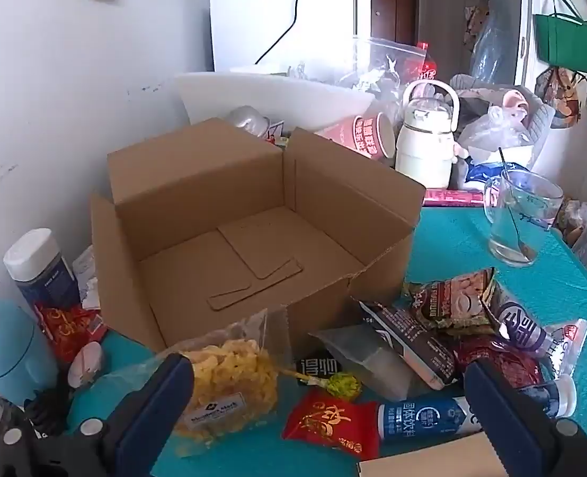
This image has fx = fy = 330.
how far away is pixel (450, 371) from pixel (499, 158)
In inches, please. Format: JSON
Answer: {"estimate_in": 16.2}
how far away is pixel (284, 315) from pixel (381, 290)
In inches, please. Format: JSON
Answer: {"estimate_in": 5.1}
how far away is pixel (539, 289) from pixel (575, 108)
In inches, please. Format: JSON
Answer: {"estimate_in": 75.4}
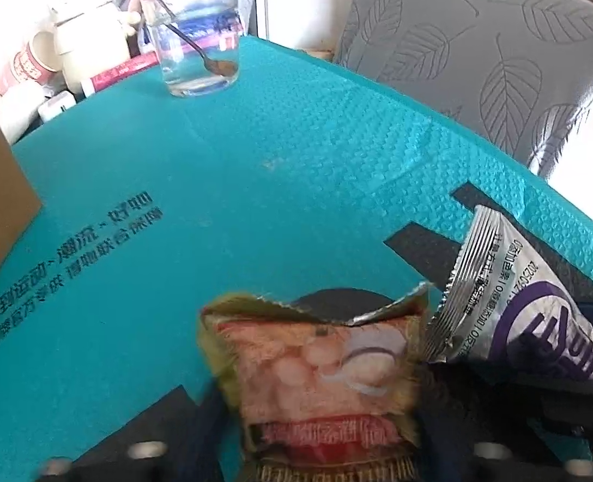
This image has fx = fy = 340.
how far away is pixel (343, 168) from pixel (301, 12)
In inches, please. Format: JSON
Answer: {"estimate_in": 80.1}
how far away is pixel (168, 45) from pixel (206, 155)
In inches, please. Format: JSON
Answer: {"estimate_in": 5.2}
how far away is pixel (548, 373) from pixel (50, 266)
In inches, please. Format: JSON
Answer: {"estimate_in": 9.8}
